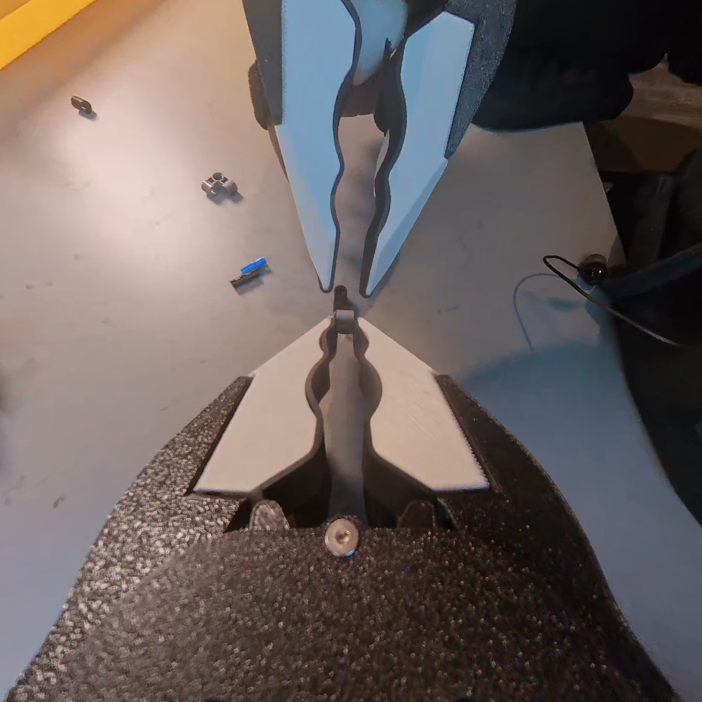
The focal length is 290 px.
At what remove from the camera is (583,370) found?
0.175 metres

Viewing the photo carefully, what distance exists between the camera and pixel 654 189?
0.197 metres

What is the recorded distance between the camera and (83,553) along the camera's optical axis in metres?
0.125

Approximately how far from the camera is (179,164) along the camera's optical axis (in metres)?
0.197

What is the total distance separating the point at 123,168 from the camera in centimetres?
19.2

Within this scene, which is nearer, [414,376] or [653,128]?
[414,376]

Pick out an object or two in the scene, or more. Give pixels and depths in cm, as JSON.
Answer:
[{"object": "dark grey connector", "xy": [219, 186], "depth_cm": 19.0}, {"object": "small black bush", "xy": [80, 103], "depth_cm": 19.7}]

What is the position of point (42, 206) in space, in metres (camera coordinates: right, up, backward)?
(-0.185, 0.087, -0.177)

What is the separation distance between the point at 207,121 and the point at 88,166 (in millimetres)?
83

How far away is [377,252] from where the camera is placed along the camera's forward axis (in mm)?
132

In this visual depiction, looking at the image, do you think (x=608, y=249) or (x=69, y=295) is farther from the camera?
(x=608, y=249)

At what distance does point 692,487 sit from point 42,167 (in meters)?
0.410

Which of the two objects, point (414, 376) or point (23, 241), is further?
point (23, 241)

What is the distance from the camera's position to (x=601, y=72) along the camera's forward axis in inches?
9.37

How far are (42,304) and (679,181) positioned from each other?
1.275 ft

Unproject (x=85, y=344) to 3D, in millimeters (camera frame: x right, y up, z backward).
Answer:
(-139, 3, -154)

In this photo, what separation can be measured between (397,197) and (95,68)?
0.889ft

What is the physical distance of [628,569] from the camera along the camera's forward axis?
142 millimetres
